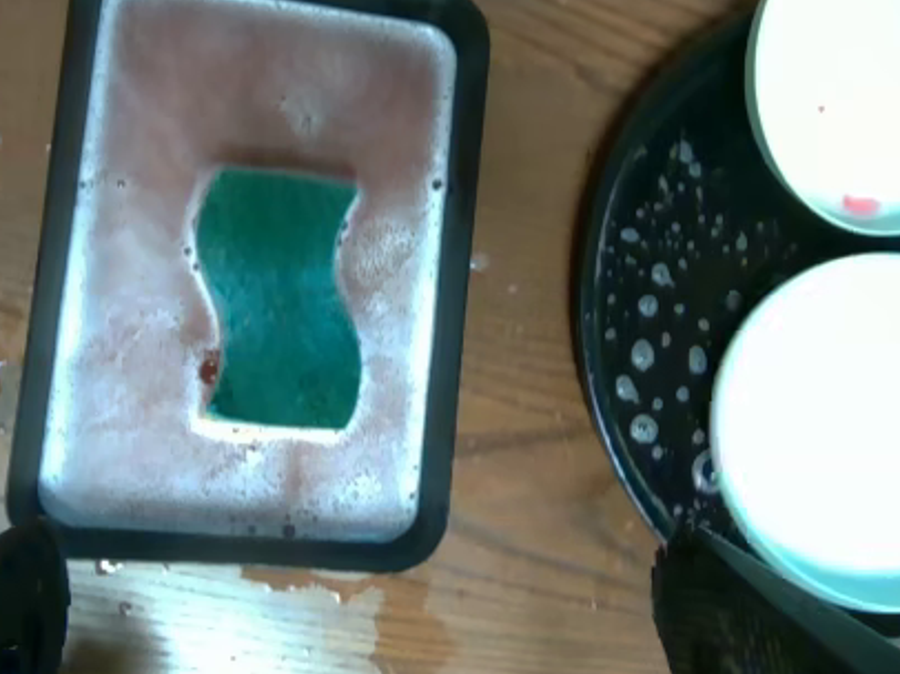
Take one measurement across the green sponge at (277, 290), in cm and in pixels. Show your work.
True size: about 11.9 cm
Edge pixels: (274, 172), (281, 425)
Size in the image = sqrt((281 - 274)^2 + (425 - 172)^2) = 253 px
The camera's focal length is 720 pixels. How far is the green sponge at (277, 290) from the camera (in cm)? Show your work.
Depth = focal length * true size / size in the image = 720 * 11.9 / 253 = 33.9 cm
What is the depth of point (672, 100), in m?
0.39
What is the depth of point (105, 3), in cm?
32.5
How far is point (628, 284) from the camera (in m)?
0.38
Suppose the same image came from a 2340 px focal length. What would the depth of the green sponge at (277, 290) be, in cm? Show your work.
Depth = focal length * true size / size in the image = 2340 * 11.9 / 253 = 110.1 cm
